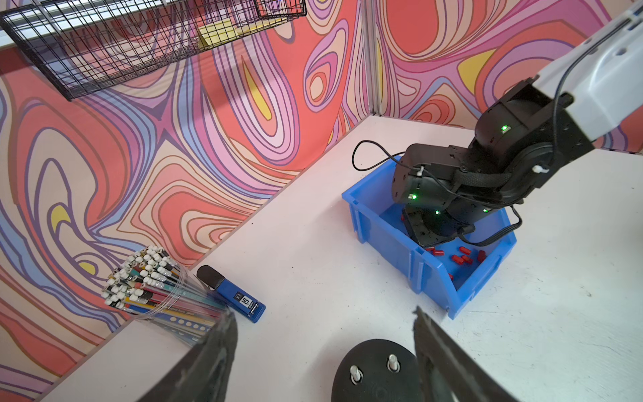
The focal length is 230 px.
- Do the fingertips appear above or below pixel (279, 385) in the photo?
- above
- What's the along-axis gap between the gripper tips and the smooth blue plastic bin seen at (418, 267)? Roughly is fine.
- 7 inches
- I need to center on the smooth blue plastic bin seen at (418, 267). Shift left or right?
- right
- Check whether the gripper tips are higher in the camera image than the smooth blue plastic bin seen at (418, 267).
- no
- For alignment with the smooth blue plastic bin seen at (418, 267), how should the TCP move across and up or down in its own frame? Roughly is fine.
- 5 inches to the right, then 6 inches down
